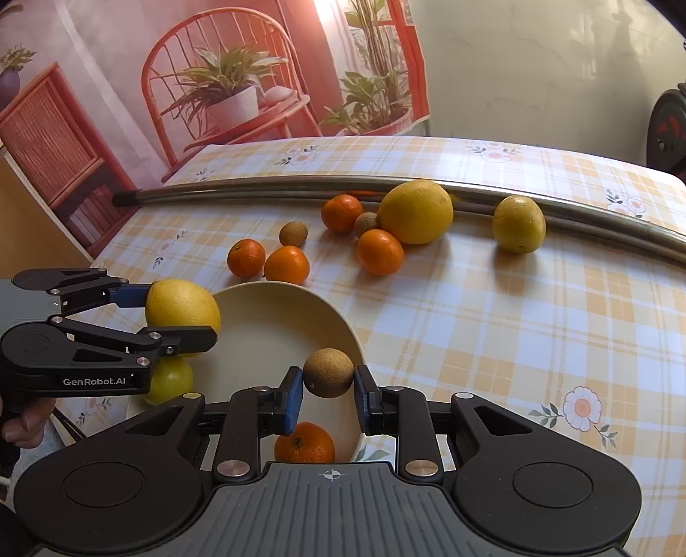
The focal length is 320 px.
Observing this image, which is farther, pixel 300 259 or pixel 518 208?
pixel 300 259

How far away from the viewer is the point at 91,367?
0.119m

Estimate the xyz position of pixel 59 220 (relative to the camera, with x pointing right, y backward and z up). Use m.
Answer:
(-0.663, -0.560, 0.194)

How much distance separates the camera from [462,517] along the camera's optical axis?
4.1 centimetres

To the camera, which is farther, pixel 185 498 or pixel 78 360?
pixel 78 360

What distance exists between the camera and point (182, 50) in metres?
0.520

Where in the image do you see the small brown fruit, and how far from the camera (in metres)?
(329,372), 0.133 metres

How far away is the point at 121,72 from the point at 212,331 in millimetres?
711

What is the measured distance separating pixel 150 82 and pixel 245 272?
2.064ft

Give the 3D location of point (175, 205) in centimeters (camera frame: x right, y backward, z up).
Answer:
(-25.3, -46.9, 15.5)

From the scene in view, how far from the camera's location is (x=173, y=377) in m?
0.217

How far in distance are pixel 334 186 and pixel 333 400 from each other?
22.3 cm

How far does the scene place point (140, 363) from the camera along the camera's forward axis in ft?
0.467

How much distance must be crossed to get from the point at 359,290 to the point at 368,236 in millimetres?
45

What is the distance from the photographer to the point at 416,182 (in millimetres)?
245

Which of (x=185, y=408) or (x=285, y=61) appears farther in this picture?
(x=285, y=61)

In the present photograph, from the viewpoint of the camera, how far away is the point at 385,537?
0.039 metres

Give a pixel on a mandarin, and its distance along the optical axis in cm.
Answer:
(305, 443), 16.7 cm

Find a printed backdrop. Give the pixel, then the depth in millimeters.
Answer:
[223,81], 630 millimeters

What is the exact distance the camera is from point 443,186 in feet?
0.893

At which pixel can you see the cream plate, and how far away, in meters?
(343, 325), 0.213 meters
